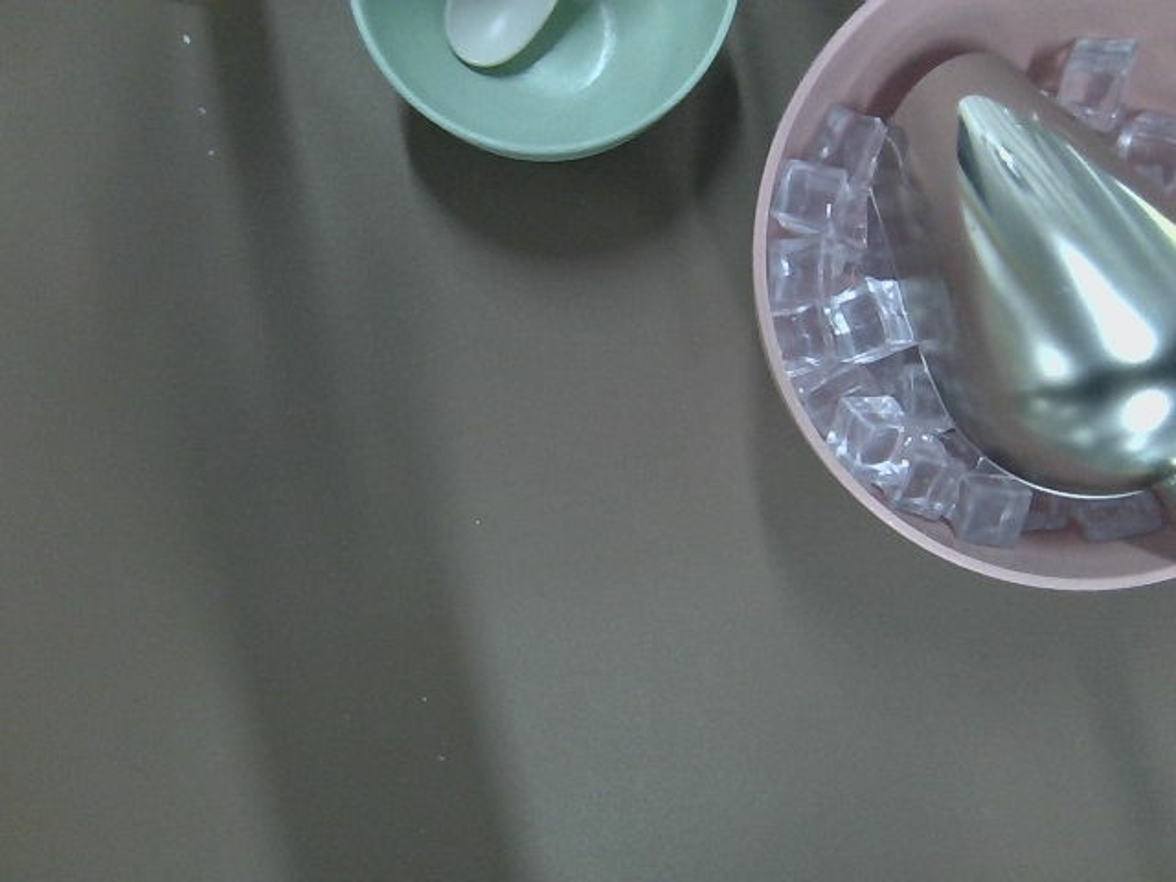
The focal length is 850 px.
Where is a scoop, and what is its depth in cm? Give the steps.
Pixel: (487, 32)
Endpoints: (447, 33), (535, 33)
Size in pixels = 535 - 447 = 88 px
True size ≈ 3.5 cm
Distance from the camera = focal length * true size / size in pixels = 850 * 3.5 / 88 = 33.8 cm
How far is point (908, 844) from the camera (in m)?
0.348
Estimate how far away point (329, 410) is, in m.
0.346
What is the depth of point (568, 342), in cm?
34.7
